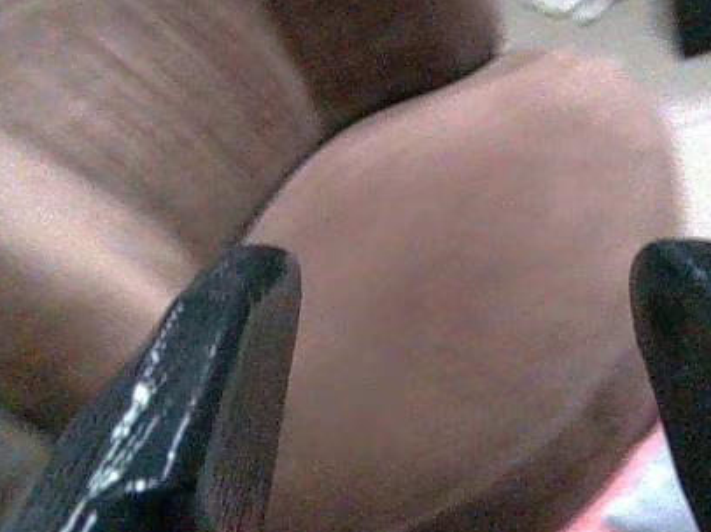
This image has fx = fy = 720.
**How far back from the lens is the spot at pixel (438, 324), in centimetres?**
around 65.0 cm

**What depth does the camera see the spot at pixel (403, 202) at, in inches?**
around 31.1 in

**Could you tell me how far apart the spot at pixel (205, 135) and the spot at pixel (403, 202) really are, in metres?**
around 0.269 m

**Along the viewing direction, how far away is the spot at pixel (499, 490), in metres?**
around 0.585 m

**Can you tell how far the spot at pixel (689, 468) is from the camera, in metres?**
around 0.083 m

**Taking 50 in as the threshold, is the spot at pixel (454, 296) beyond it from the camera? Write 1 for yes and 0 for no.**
0

